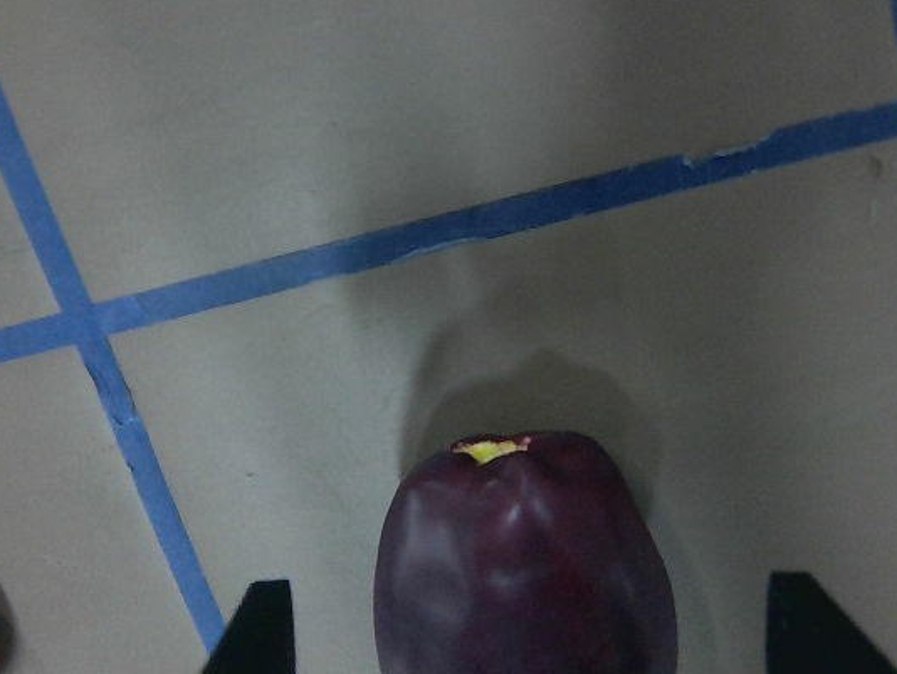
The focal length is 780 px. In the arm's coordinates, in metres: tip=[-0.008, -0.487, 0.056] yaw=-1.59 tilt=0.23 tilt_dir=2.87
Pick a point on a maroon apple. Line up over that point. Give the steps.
Maroon apple: pixel (526, 580)
Going straight down, the gripper lands at: (524, 583)
Offset right in the picture ≈ 0.000 m
Offset up in the picture ≈ 0.001 m
Picture right, in the arm's axes = (cos(yaw), sin(yaw)) = (cos(-1.59), sin(-1.59)) = (-0.019, -1.000)
Picture up, in the arm's axes = (-sin(yaw), cos(yaw)) = (1.000, -0.019)
Move = offset right × picture right + offset up × picture up = 0.000 × (-0.019, -1.000) + 0.001 × (1.000, -0.019) = (0.001, 0.000) m
New position = tip + move = (-0.008, -0.487) + (0.001, 0.000) = (-0.007, -0.487) m
Length of the move = √(0.001² + 0.000²) = 0.001 m
Lined up before the move (within 0.02 m)? 0.001 < 0.02, so yes
